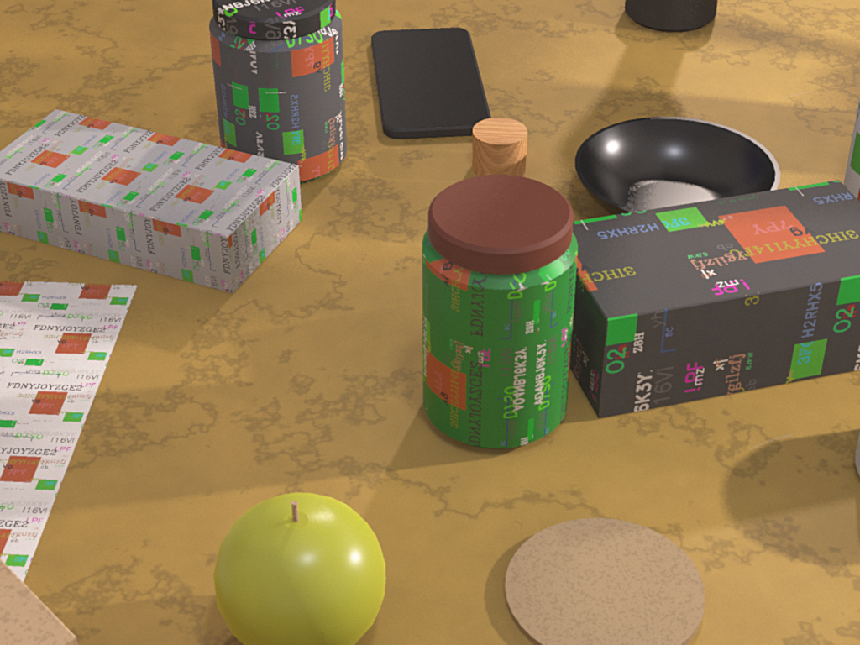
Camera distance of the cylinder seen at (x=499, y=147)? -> ~973 mm
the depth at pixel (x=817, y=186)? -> ~858 mm
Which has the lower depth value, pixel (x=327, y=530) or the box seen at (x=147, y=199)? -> pixel (x=327, y=530)
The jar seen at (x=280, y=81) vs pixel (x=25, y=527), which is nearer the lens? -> pixel (x=25, y=527)
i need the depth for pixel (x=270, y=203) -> ~904 mm
